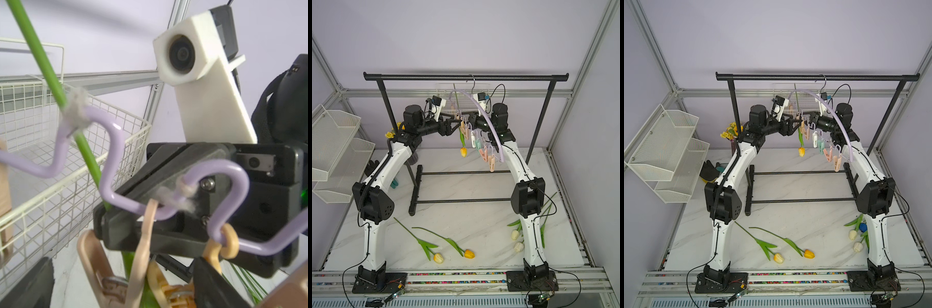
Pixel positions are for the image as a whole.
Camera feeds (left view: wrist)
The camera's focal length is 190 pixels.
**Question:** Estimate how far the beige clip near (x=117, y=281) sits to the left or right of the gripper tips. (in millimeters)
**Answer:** left: 4

